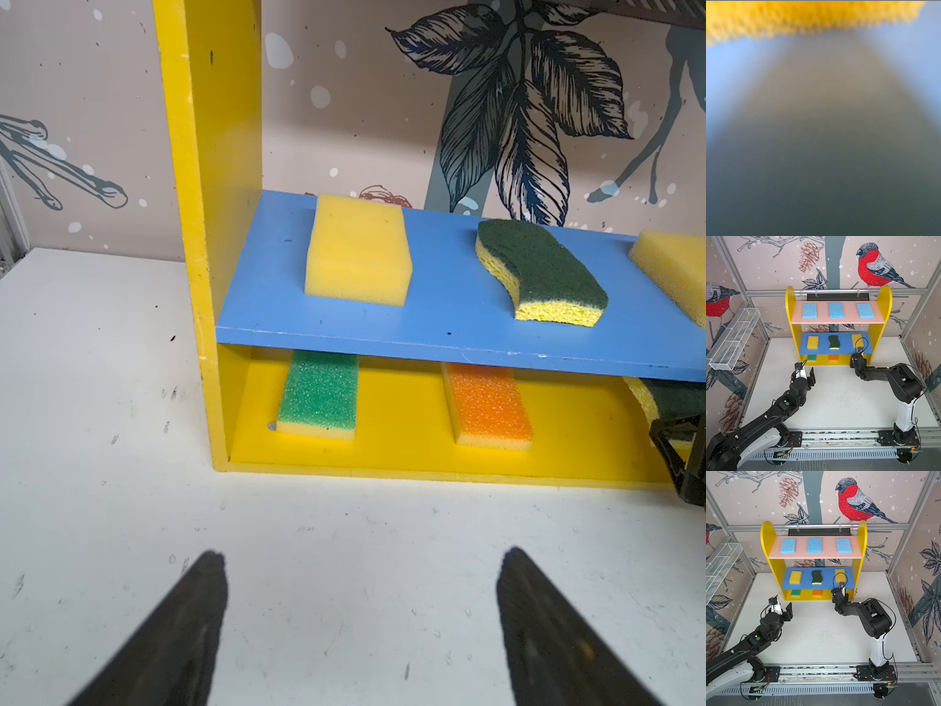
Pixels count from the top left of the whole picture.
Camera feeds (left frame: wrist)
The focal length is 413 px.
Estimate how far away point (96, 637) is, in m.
0.25
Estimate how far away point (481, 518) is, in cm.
33.7
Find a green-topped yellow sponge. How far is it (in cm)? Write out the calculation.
Position in the image: (322, 399)
Edge pixels: (283, 390), (356, 398)
Apparent span = √((356 - 283)² + (398 - 390)²) = 73 px
True span ≈ 6.6 cm
Depth = focal length · true span / apparent span = 413 · 6.6 / 73 = 37.3 cm
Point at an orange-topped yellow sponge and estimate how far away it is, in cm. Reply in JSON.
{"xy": [489, 403], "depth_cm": 39.1}
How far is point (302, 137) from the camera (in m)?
0.51
